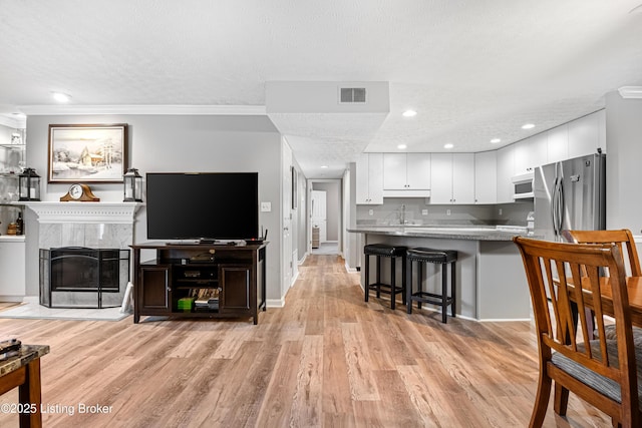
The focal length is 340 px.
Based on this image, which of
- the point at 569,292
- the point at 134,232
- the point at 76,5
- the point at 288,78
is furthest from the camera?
the point at 134,232

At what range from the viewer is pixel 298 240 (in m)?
6.98

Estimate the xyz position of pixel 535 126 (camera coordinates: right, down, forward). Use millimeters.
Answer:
(2900, -1182, 4621)

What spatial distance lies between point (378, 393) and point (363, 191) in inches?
181

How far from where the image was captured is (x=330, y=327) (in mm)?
3312

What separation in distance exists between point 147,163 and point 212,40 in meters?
2.08

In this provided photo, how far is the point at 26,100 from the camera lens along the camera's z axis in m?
3.80

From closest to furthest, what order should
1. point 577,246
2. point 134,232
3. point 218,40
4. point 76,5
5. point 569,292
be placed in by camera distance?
1. point 577,246
2. point 569,292
3. point 76,5
4. point 218,40
5. point 134,232

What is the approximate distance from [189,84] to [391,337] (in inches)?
119

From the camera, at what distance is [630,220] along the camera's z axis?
3322 millimetres

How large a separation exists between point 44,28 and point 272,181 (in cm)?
231

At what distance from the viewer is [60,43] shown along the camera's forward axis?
2.52 metres

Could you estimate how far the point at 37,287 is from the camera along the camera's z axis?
3.99 m

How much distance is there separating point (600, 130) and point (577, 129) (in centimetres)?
37

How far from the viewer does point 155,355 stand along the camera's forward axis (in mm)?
2650

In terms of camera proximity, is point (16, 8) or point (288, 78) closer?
point (16, 8)

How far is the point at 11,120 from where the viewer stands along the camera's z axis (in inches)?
178

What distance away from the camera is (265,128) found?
3977mm

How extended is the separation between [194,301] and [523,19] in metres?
3.58

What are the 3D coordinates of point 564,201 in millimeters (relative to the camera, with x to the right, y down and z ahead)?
(2686, -133, 3770)

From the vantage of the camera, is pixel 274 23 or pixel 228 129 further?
pixel 228 129

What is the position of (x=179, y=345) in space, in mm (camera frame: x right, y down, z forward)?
(-1191, 1102, 2863)
